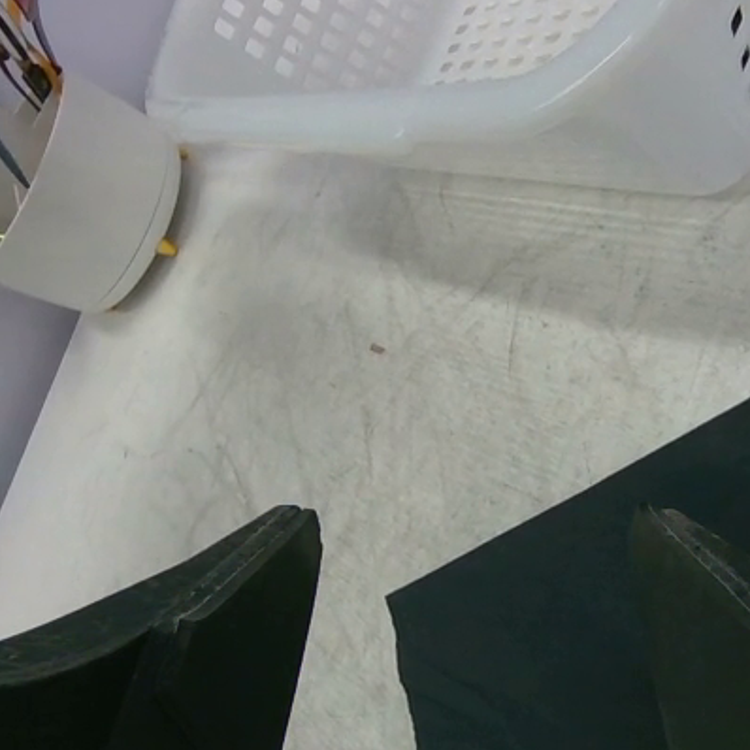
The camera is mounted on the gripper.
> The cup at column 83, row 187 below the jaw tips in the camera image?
no
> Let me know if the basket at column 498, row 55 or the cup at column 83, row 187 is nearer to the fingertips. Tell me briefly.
closer: the basket
